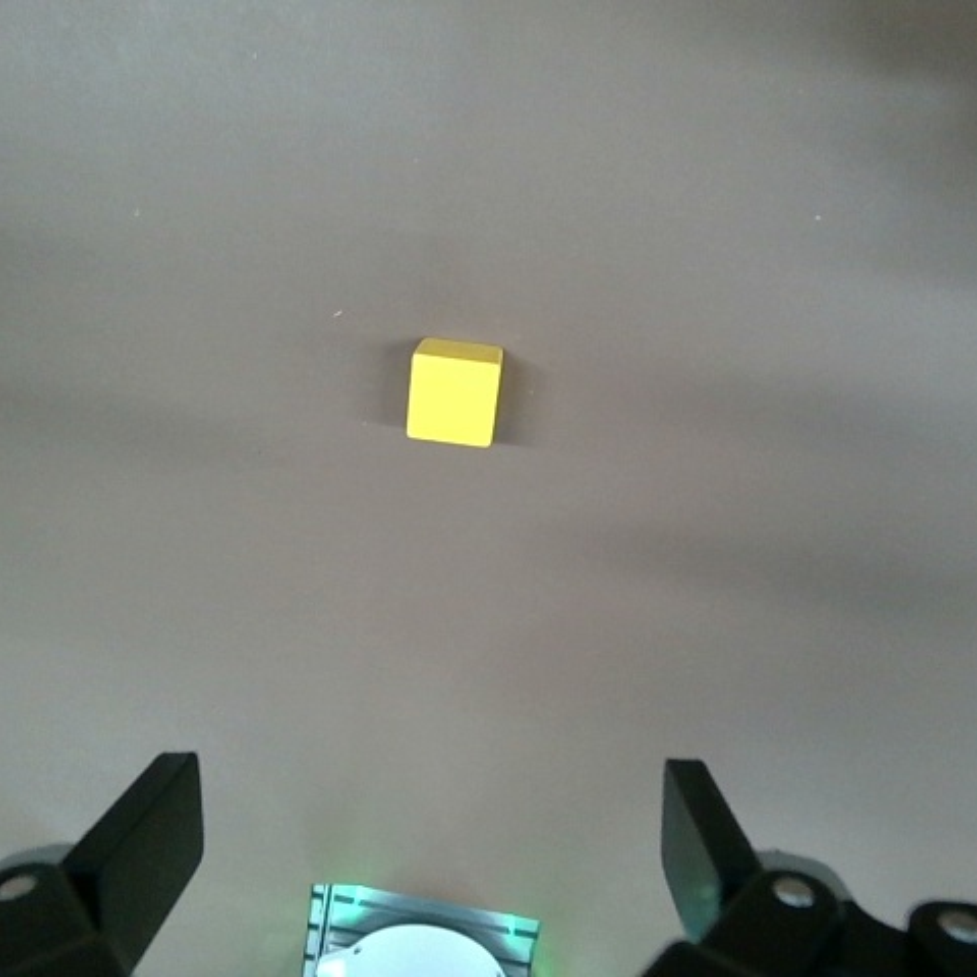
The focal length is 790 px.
The yellow block sits 12 inches from the gripper's fingertips.
